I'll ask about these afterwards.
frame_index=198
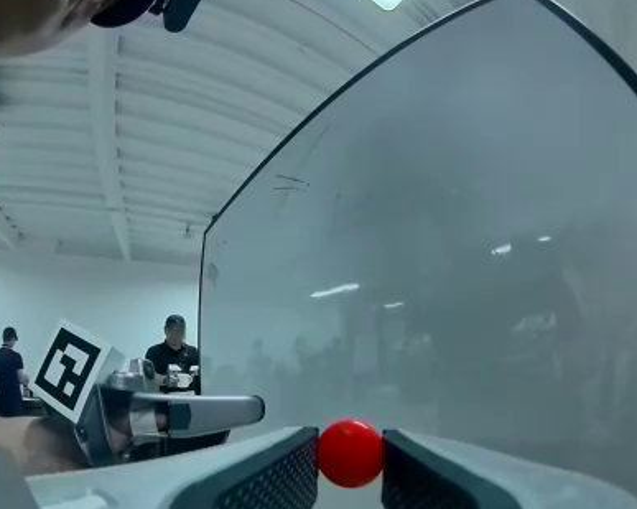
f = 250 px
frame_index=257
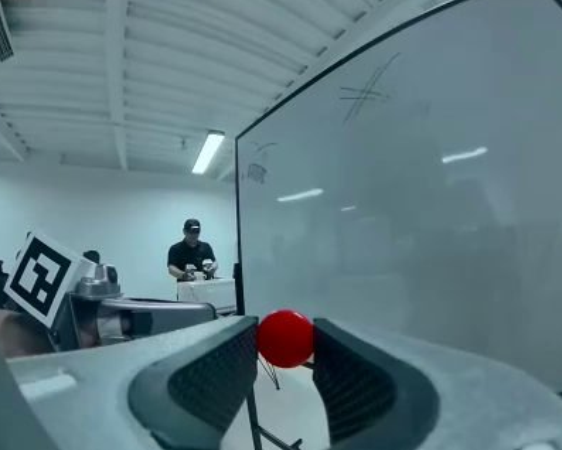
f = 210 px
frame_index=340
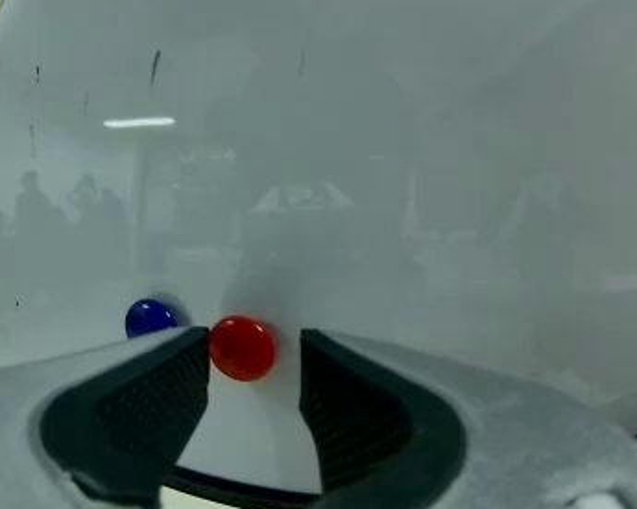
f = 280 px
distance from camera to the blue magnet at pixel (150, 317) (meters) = 0.12
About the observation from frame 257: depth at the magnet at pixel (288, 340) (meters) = 0.11
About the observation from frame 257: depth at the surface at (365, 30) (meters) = 1.22
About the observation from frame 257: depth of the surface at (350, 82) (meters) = 0.51
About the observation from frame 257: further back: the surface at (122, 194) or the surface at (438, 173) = surface at (122, 194)
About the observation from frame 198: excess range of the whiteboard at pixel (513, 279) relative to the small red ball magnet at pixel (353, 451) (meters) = 0.12
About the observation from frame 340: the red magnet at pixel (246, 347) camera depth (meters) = 0.11
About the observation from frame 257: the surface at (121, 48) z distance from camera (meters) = 1.19
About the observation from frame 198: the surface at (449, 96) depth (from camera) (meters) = 0.31
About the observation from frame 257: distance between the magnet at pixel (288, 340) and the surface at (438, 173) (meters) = 0.44
